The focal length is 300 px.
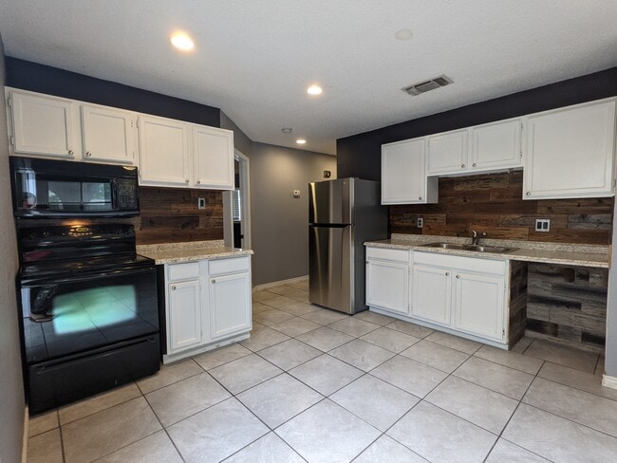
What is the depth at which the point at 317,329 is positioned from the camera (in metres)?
3.28

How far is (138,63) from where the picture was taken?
2309 mm

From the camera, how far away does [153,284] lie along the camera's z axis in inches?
91.8

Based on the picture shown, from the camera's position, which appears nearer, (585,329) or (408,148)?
(585,329)

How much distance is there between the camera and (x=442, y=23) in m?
1.87

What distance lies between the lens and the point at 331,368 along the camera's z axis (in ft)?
8.08

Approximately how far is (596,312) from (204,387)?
339 cm

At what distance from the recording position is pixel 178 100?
3.02 meters

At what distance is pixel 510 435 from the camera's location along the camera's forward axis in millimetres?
1711

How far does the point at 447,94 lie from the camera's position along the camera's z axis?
299 cm

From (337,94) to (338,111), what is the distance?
1.61 ft

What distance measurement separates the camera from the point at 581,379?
7.38ft

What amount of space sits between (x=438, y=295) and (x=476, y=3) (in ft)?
8.09

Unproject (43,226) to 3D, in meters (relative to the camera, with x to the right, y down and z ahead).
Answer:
(-2.01, -0.04, 2.28)

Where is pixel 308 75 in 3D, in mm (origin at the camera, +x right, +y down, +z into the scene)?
(-4, -1322, 2549)

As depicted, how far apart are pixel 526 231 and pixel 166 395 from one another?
138 inches

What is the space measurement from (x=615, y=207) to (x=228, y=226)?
11.5 feet

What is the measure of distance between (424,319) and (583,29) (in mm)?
2669

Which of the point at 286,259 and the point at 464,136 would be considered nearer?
the point at 464,136

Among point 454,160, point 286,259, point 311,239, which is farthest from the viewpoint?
point 286,259

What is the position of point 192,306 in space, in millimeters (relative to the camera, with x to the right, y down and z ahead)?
(-1000, 649, 2590)

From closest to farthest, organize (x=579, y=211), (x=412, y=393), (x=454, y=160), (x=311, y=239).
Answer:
(x=412, y=393) < (x=579, y=211) < (x=454, y=160) < (x=311, y=239)

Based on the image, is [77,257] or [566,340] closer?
[77,257]
